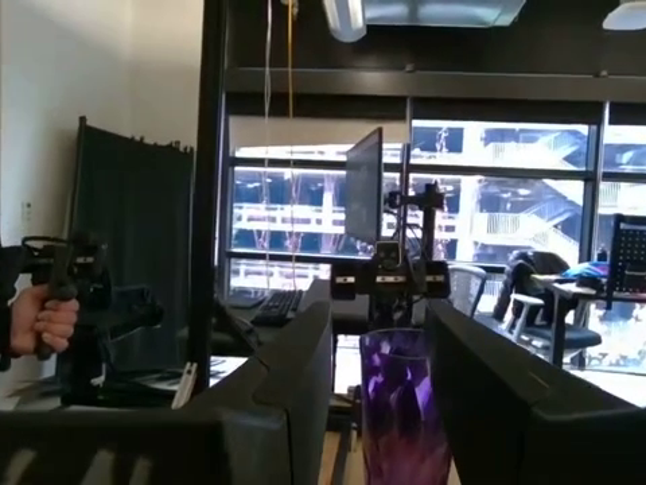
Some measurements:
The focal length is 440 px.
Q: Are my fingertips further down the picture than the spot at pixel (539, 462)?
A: no
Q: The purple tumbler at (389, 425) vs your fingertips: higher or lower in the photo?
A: lower
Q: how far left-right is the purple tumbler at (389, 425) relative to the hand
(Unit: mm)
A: right 27
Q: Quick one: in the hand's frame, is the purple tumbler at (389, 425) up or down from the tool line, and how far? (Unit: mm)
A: down 206
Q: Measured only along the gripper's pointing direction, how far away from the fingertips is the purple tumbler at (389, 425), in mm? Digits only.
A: 183
